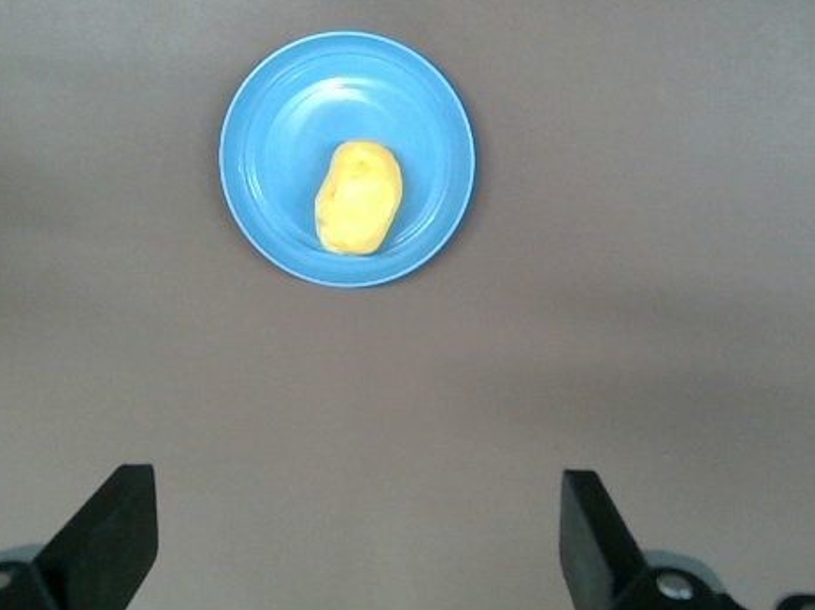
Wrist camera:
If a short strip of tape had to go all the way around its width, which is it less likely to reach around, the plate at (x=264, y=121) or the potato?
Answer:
the plate
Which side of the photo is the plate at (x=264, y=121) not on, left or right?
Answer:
right
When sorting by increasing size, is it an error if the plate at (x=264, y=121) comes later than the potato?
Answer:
no
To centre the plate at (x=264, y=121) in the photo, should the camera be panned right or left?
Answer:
left
